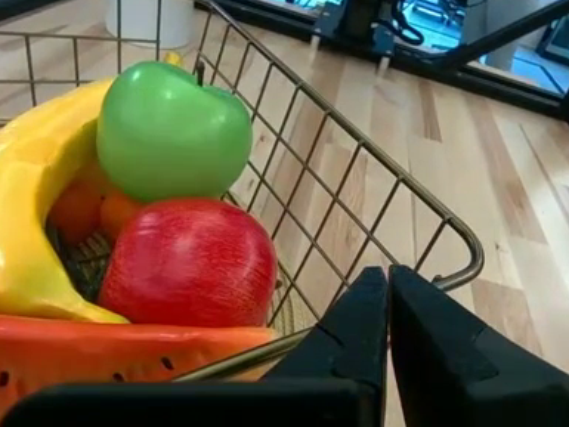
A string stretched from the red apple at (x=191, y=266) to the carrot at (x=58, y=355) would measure 57 millimetres.
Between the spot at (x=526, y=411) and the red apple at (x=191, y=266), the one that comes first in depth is the spot at (x=526, y=411).
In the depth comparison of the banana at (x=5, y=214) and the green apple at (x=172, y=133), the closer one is the banana.
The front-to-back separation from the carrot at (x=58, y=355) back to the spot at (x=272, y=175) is 219 millimetres.
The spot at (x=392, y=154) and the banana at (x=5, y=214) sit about 344 millimetres from each other.
